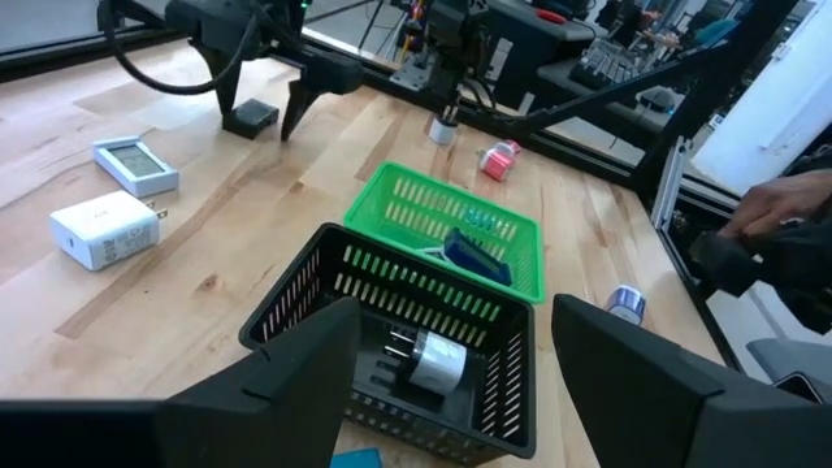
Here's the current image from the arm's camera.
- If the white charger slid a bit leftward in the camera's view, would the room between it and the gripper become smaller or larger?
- Larger.
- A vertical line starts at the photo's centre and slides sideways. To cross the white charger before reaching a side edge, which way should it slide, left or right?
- Left.
